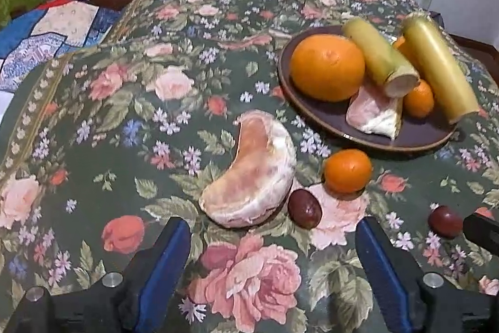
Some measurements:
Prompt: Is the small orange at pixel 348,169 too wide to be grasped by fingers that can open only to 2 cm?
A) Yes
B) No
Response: A) Yes

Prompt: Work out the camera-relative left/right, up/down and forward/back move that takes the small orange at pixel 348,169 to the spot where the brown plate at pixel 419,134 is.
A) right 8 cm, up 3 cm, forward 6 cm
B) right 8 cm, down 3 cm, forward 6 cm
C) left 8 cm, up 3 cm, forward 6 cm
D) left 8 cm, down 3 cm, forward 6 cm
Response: A) right 8 cm, up 3 cm, forward 6 cm

